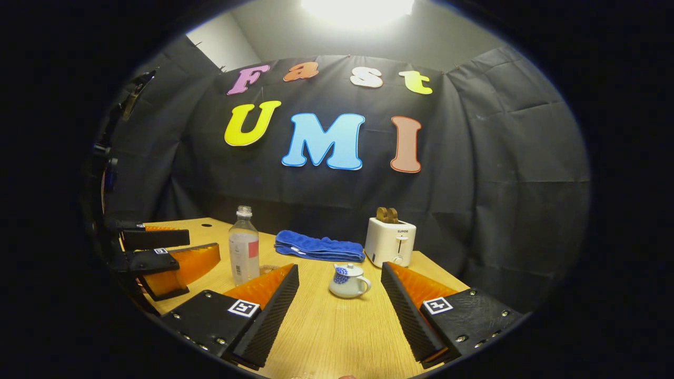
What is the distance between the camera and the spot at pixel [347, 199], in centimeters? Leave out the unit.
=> 69.5
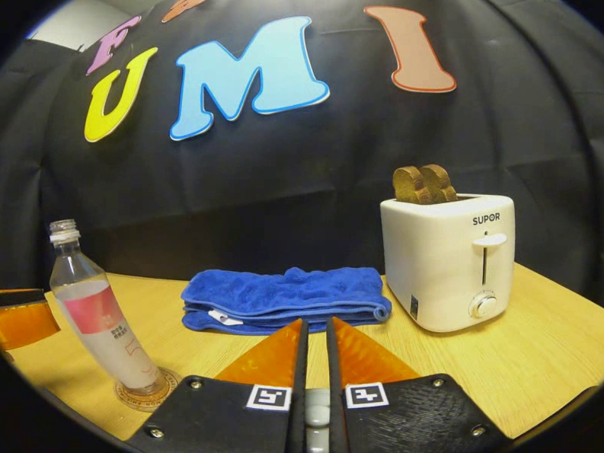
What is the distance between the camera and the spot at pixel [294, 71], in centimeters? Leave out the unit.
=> 38.6
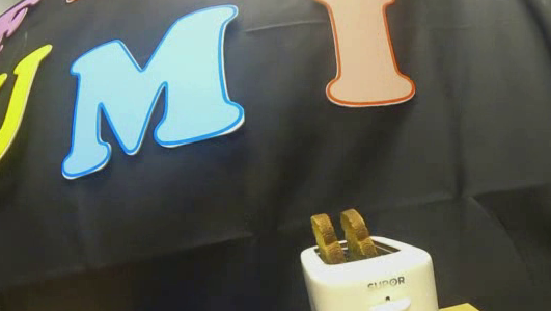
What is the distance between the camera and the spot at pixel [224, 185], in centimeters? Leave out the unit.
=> 50.8
